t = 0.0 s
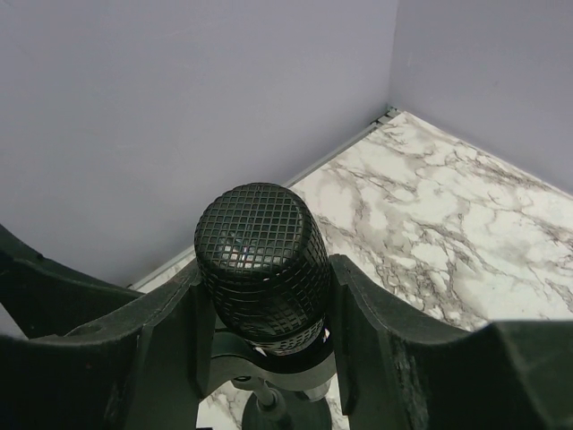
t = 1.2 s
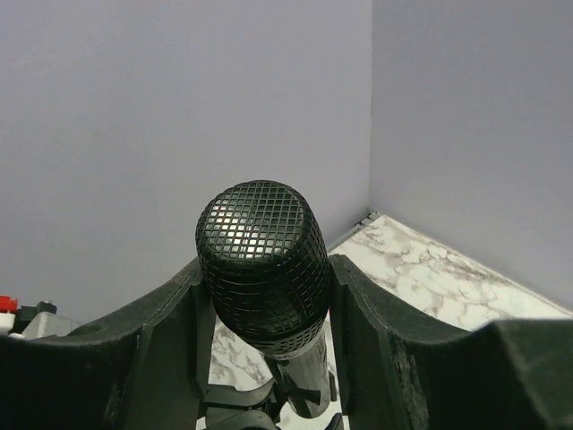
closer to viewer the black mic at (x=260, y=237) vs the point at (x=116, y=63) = the black mic at (x=260, y=237)
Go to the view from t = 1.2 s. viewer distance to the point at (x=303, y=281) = 10.3cm
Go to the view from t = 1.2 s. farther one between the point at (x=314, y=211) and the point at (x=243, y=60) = the point at (x=314, y=211)
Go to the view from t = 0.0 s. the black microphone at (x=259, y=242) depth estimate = 9.8cm
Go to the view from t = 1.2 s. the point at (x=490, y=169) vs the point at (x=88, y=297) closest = the point at (x=88, y=297)
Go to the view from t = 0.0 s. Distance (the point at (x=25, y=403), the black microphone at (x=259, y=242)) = 6.3cm
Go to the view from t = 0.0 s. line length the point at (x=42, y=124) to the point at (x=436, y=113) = 67.1cm
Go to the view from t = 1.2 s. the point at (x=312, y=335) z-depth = 12.9cm
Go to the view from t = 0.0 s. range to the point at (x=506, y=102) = 58.7cm
